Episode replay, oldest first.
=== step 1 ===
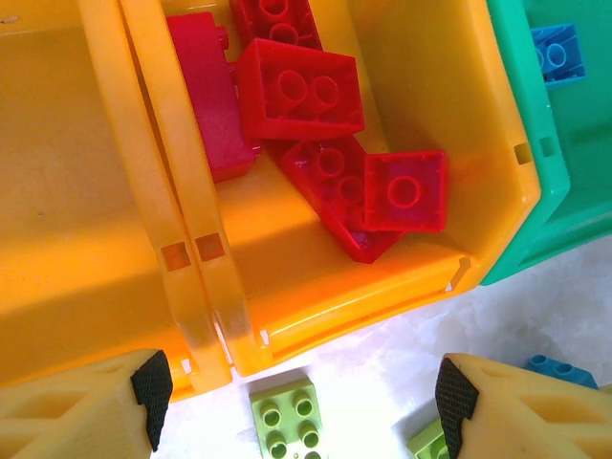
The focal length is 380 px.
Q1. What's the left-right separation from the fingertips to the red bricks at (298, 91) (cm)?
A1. left 0.2 centimeters

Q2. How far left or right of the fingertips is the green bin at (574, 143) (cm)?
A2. right 16.7 centimeters

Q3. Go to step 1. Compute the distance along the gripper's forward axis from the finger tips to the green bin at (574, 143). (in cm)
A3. about 16.2 centimeters

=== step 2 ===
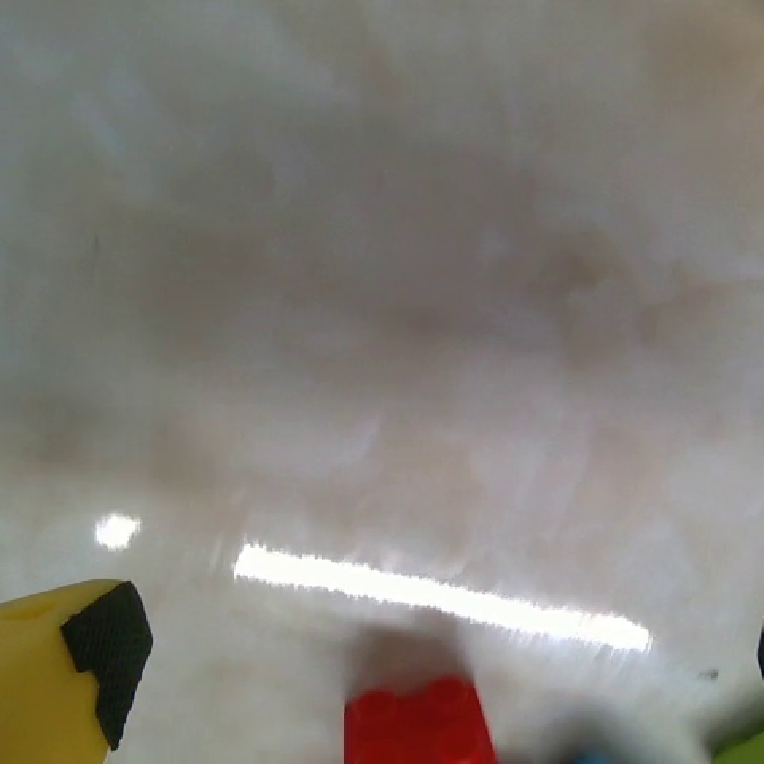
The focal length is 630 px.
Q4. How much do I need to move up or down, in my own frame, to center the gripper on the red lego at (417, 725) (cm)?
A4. down 5.1 centimeters

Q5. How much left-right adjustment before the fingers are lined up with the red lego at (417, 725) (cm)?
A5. left 0.7 centimeters

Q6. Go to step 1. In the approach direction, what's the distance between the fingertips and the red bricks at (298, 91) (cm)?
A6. about 8.9 centimeters

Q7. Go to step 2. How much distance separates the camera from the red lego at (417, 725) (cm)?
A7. about 13.2 centimeters

